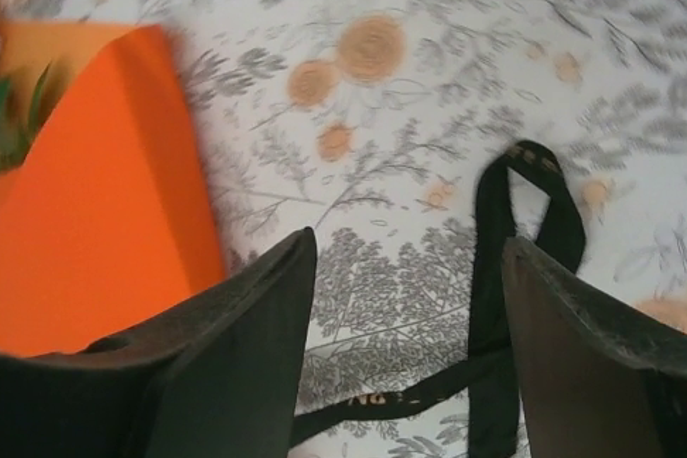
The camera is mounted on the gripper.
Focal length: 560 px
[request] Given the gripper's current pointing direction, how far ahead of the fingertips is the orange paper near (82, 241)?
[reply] Approx. 3 in.
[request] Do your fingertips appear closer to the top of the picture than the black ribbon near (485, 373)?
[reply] Yes.
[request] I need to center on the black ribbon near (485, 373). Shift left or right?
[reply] Right.
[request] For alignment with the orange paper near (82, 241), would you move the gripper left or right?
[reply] Left.
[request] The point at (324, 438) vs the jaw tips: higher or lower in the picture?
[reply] Lower.
